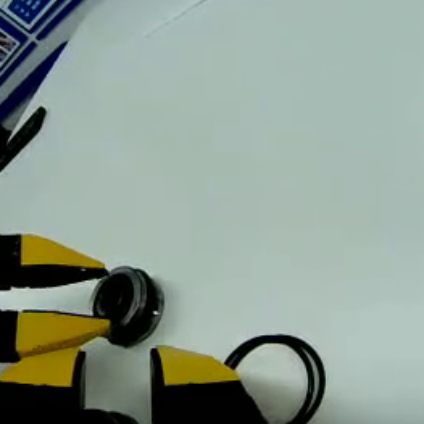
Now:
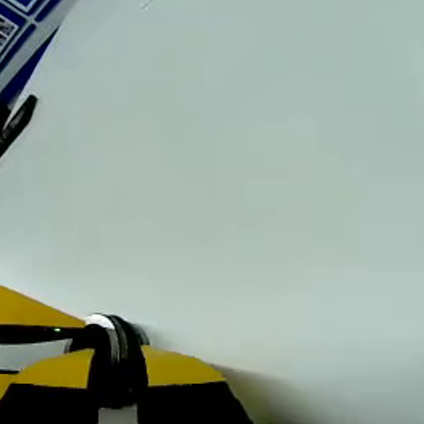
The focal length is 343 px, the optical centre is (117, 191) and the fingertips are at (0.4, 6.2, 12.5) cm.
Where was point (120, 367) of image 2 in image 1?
[136, 317]
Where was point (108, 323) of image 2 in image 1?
[133, 274]
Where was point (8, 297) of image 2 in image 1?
[43, 244]
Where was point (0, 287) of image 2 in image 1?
[36, 237]
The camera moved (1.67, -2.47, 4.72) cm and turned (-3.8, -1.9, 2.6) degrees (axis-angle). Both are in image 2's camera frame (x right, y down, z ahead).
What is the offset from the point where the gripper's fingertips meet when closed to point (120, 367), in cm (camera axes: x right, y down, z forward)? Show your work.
Same point in image 1: (136, 317)
Lens distortion: too large to triangulate
Depth: about 12.3 cm
Right of the camera: about 0.1 cm
Down from the camera: about 7.0 cm
From the fingertips = (right, down, depth) - fingertips = (0.1, 7.0, 12.3) - (0.4, 6.2, 12.5) = (-0.3, 0.8, -0.2) cm
Between the fingers? yes
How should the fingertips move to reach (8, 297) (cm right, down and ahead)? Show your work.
Same point in image 1: (43, 244)
Lens distortion: too large to triangulate
Depth: about 13.7 cm
Right of the camera: about -4.7 cm
Down from the camera: about 4.6 cm
From the fingertips = (right, down, depth) - fingertips = (-4.7, 4.6, 13.7) - (0.4, 6.2, 12.5) = (-5.1, -1.6, 1.2) cm
Between the fingers? no
